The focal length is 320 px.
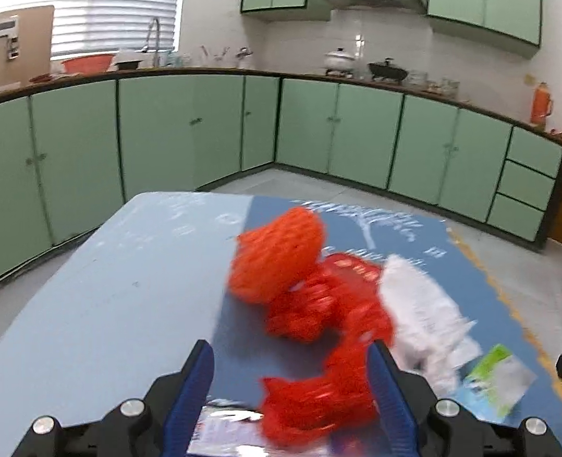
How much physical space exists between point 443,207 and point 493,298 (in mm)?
1824

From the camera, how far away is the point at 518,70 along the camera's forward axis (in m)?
1.710

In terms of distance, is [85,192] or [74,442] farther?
[85,192]

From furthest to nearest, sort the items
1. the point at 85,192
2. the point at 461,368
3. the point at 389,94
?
the point at 389,94
the point at 85,192
the point at 461,368

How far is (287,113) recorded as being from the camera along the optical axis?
7.679ft

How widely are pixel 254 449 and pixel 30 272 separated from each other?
1.452m

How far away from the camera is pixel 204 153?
72.73 inches

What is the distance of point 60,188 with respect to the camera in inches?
44.71

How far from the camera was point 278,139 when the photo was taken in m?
2.460

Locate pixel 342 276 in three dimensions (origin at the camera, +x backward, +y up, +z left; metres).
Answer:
(-0.230, -0.035, -0.045)

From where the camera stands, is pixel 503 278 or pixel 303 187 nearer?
pixel 503 278

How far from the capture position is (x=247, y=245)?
224mm

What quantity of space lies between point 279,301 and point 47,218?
4.379 feet

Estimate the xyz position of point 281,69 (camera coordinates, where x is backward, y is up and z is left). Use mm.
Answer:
(-2782, 1512, 7)

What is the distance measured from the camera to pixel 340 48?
7.277ft

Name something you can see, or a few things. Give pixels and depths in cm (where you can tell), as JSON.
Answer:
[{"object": "red mesh net bag", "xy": [325, 313]}, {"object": "blue mat", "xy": [231, 339], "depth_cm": 24.5}, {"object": "orange foam net", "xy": [276, 261]}]

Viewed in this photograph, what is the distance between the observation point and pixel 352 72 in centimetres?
228.9

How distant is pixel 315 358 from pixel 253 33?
302.6 centimetres
